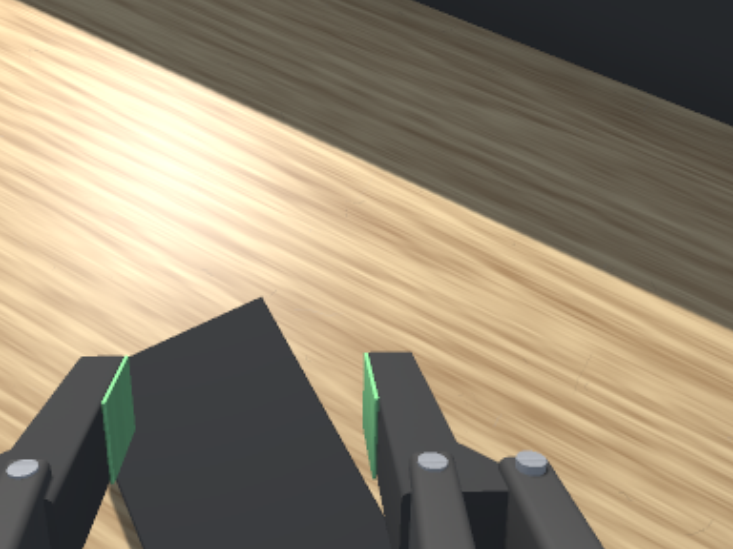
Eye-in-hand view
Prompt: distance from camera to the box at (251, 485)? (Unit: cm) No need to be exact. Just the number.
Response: 23

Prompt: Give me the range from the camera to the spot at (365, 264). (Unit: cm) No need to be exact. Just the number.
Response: 31

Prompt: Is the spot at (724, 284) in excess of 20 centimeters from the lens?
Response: yes

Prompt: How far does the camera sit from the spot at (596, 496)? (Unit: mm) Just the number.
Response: 274

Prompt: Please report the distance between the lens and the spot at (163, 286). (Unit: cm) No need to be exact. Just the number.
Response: 30

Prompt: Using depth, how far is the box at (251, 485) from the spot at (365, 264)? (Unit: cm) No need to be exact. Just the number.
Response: 12

